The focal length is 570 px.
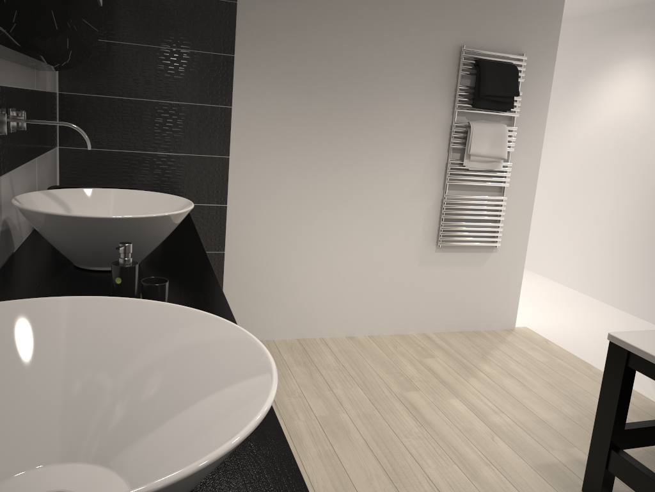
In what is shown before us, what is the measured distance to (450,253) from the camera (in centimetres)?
383

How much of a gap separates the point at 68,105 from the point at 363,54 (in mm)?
1655

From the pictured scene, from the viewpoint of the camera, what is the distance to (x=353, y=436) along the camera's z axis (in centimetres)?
255

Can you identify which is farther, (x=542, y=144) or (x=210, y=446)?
(x=542, y=144)

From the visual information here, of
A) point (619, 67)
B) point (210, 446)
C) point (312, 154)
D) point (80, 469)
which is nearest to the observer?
point (210, 446)

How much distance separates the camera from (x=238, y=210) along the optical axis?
333 cm

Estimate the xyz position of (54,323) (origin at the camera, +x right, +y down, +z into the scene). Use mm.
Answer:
(-441, 156, 916)

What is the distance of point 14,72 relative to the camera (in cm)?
193

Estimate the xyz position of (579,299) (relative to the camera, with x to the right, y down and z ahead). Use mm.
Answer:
(2250, 642, 5055)

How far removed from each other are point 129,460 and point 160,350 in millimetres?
167

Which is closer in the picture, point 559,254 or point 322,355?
point 322,355

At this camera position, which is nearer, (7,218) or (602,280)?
(7,218)

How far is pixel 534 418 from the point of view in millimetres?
2854

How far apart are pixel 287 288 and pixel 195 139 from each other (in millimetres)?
1057

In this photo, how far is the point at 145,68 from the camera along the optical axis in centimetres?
301

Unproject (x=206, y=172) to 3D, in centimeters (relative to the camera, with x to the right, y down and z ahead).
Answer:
(-69, -31, 322)

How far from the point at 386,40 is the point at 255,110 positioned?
0.90 m

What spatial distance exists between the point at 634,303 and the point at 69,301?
482 cm

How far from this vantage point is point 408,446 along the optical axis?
8.21ft

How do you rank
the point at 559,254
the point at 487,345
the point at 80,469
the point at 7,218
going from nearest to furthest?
the point at 80,469 → the point at 7,218 → the point at 487,345 → the point at 559,254

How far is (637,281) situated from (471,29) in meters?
2.62

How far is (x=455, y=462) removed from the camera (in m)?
2.41

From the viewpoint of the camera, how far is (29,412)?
84cm
